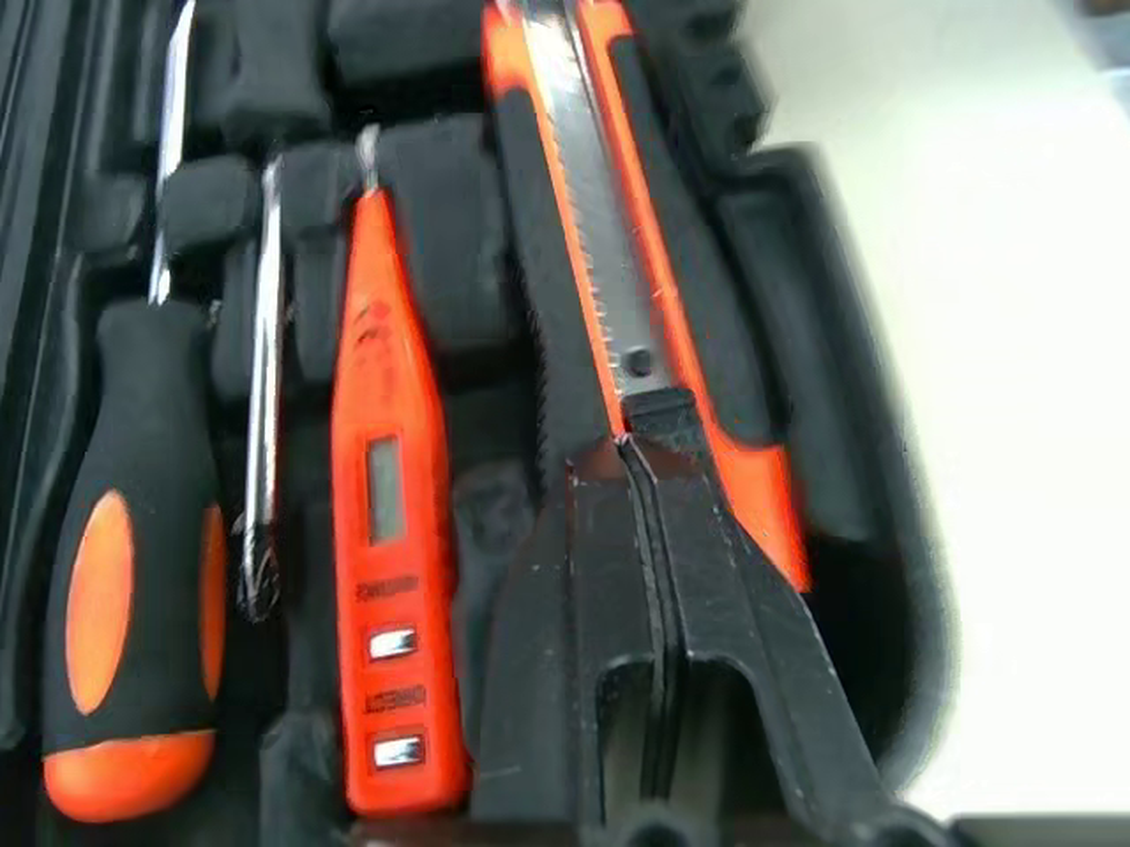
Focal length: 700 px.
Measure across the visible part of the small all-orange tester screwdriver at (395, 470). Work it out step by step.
Physical span: about 1.7 cm
Opposite edges: (333, 474), (447, 468)
Span in pixels = sqrt((447 - 333)^2 + (474 - 468)^2) = 114 px
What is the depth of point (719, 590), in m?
0.06
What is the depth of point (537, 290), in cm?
11.6
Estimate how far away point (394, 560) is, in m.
0.10
